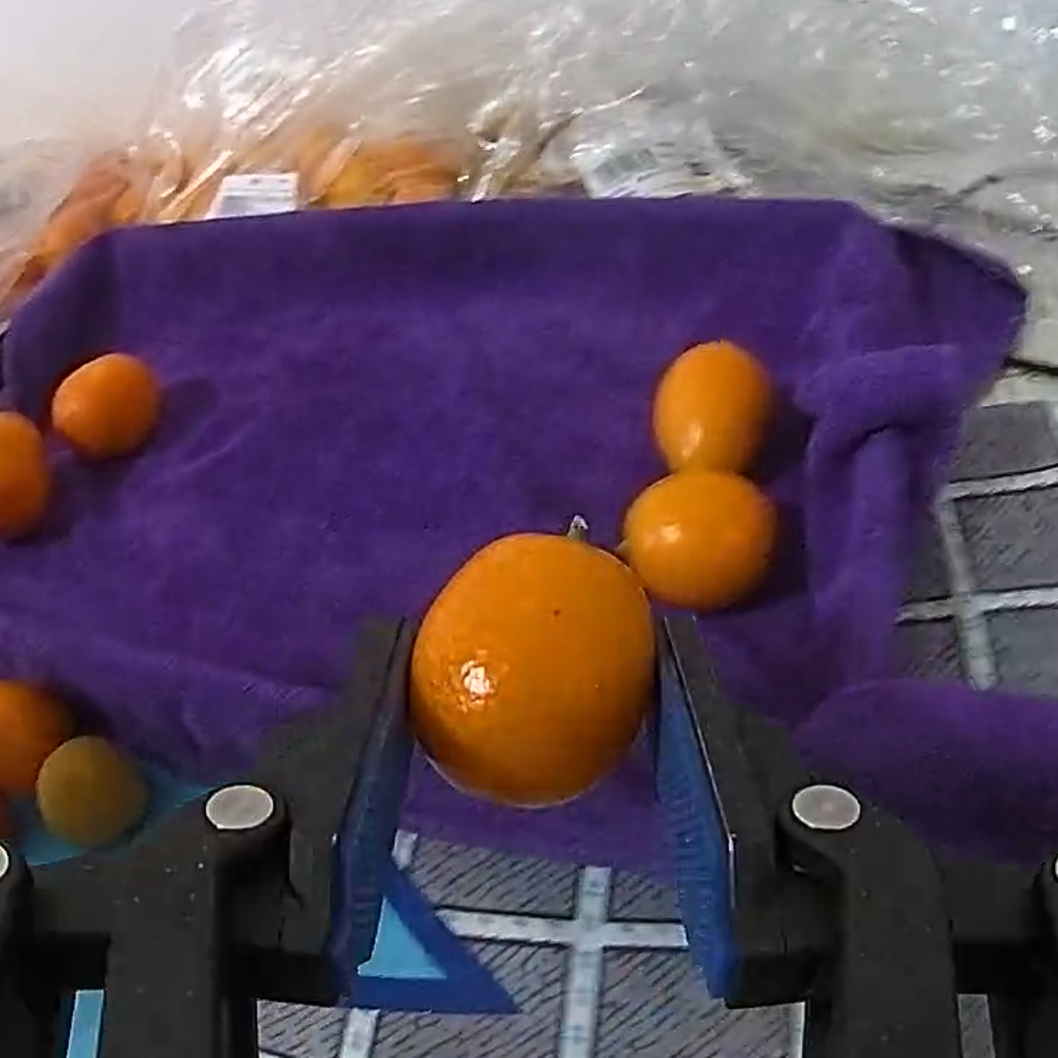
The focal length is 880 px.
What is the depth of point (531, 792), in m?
0.10
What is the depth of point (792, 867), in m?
0.07
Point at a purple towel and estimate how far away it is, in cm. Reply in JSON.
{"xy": [383, 389], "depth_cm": 29.4}
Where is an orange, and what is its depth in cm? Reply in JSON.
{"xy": [534, 659], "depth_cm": 10.3}
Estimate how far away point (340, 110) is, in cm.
39.8
